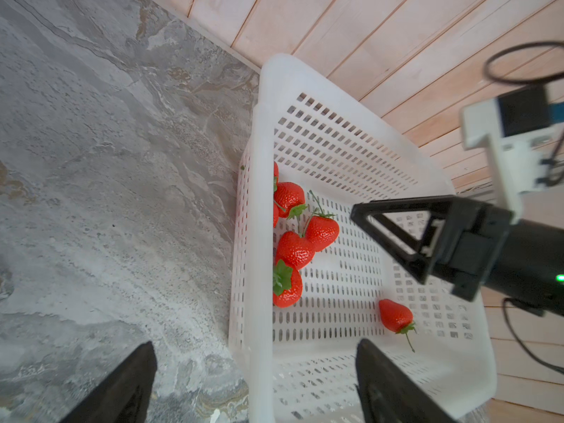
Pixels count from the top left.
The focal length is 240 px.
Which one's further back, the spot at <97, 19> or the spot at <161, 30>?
The spot at <161, 30>.
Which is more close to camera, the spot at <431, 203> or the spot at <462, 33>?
The spot at <431, 203>.
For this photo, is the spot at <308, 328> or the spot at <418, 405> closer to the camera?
The spot at <418, 405>.
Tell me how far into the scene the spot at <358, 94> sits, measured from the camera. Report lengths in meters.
Approximately 0.415 m.
